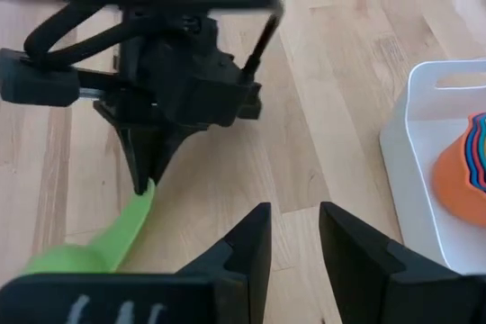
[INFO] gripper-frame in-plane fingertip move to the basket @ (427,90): right 13.3 centimeters / up 2.7 centimeters
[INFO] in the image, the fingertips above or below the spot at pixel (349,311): above
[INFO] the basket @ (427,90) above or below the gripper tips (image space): above
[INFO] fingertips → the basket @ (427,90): 21.6 centimeters
